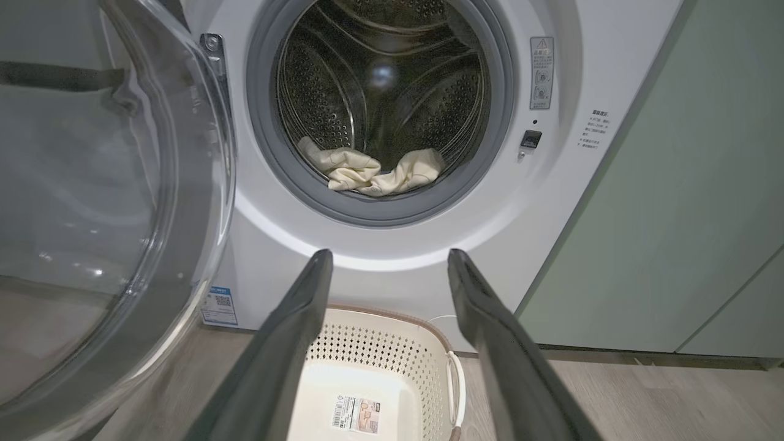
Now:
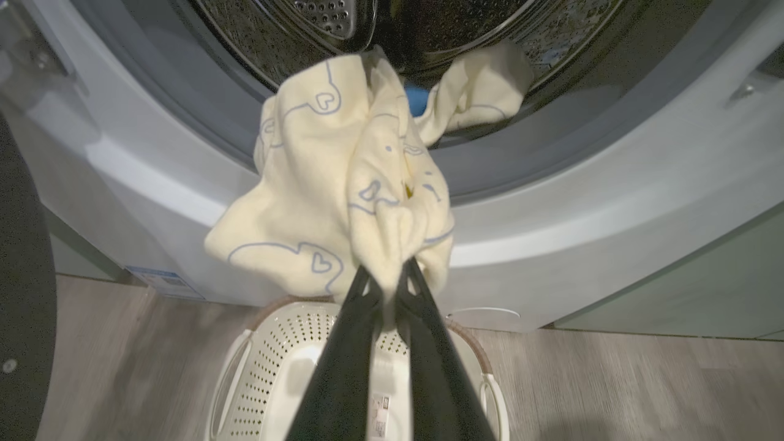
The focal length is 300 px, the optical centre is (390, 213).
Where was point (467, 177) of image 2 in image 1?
[415, 205]
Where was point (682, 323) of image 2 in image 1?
[597, 329]
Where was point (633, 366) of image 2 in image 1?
[583, 385]
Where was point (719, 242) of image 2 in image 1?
[557, 235]
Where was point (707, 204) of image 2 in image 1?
[529, 206]
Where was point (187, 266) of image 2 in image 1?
[242, 279]
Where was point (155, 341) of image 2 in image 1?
[189, 361]
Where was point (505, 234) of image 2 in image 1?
[442, 240]
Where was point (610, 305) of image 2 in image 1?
[529, 303]
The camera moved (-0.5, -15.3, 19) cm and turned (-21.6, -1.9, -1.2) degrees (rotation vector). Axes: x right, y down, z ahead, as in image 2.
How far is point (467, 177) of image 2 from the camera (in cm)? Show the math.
In image 1: (415, 205)
Lens distortion: small
Without the rotation = (415, 205) rotated by (21.6, 1.9, 1.2) degrees = (429, 85)
Parallax in y = 85 - 177 = -92 px
Pixels from centre = 85 - 213 = -128 px
Depth = (focal length * move down - pixels from centre * move ahead) / parallax = (300 * (-15.3) - (-128) * 19) / (-92) = (-4590 - (-2432)) / (-92) = -2158 / (-92) = 23.5 cm
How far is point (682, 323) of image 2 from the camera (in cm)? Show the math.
In image 1: (597, 329)
Lens distortion: too large to triangulate
Depth: about 42.5 cm
